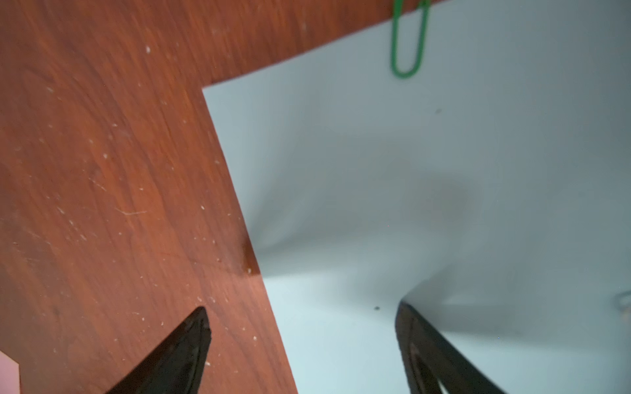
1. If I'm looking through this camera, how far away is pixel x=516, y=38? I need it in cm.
In camera coordinates, pixel x=516, y=38 has a depth of 6.1 cm.
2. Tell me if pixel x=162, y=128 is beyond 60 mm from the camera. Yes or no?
yes
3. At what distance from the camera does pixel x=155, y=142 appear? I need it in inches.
Seen from the camera, pixel x=155, y=142 lies at a depth of 3.8 in.
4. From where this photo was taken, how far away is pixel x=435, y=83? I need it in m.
Pixel x=435, y=83 lies at roughly 0.069 m from the camera.
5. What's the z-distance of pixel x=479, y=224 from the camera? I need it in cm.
The z-distance from the camera to pixel x=479, y=224 is 7.8 cm.
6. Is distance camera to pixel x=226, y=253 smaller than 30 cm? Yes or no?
yes
